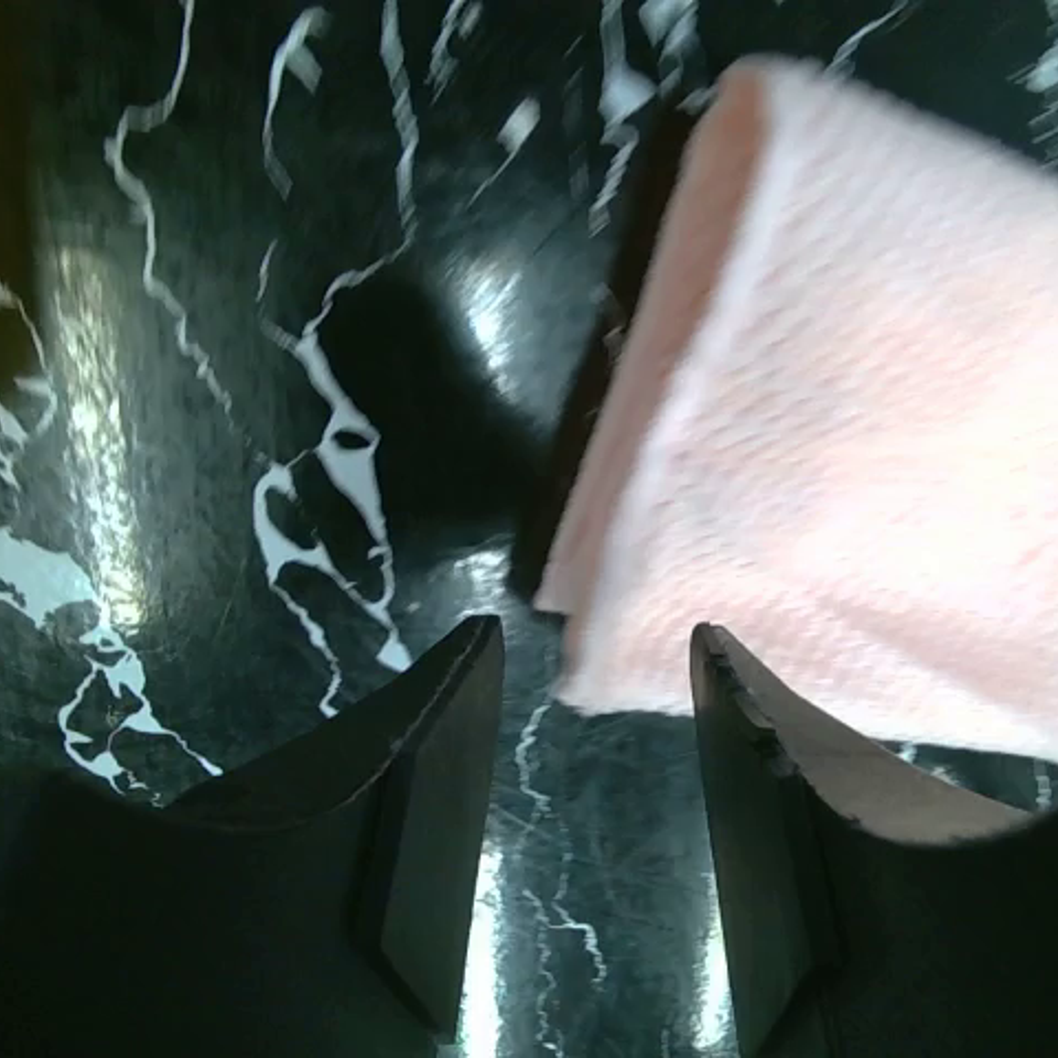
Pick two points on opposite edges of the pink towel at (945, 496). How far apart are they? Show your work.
Actual size ~ 13.0 cm
Endpoints: (916, 739), (988, 144)
Size in the image = sqrt((988 - 916)**2 + (739 - 144)**2) = 599 px
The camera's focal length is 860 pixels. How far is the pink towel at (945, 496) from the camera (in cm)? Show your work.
Distance = focal length * actual size / size in the image = 860 * 13.0 / 599 = 18.7 cm
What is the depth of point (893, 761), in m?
0.088
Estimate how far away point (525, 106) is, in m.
0.154
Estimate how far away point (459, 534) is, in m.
0.178
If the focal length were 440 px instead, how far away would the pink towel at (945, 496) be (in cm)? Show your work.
Distance = focal length * actual size / size in the image = 440 * 13.0 / 599 = 9.5 cm
